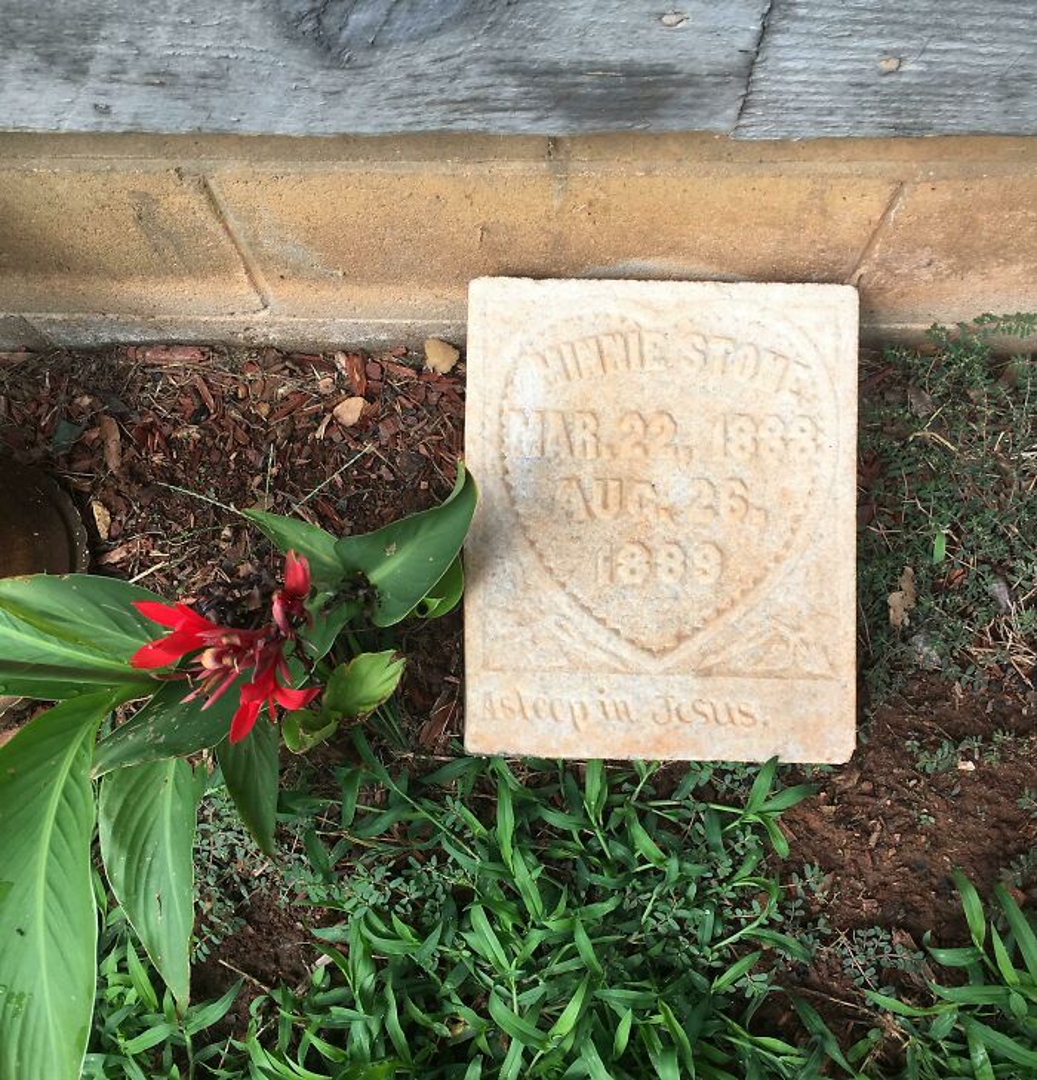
deeper object, the red flower at 234,651 vs the weathered marble headstone at 661,519: the weathered marble headstone
farther from lens, point 904,919 or the broad green leaf at 154,861: point 904,919
more distant of point 803,265 / point 363,20: point 803,265
point 166,698 z-depth: 28 inches
Euclidean the broad green leaf at 154,861–the weathered marble headstone at 661,519: 15 inches
range the red flower at 234,651 to point 904,919: 21 inches
